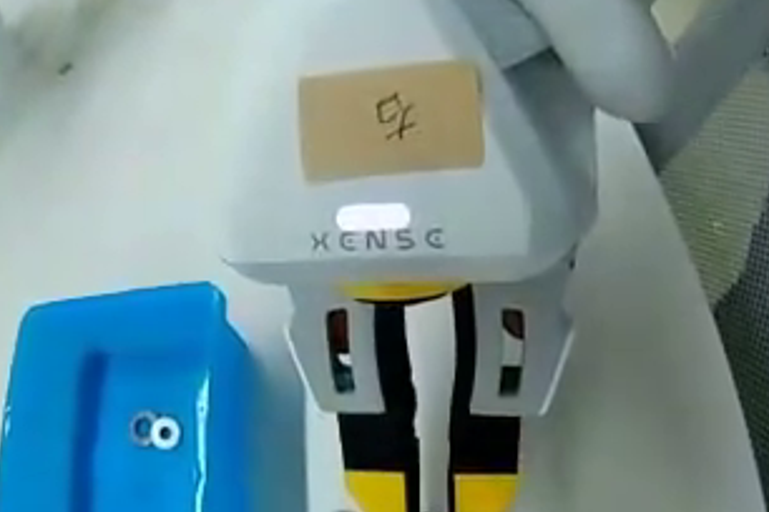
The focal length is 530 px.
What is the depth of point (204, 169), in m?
0.323
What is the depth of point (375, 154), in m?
0.070
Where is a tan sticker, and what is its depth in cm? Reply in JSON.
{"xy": [378, 119], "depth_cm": 6.9}
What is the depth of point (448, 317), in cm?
25.8
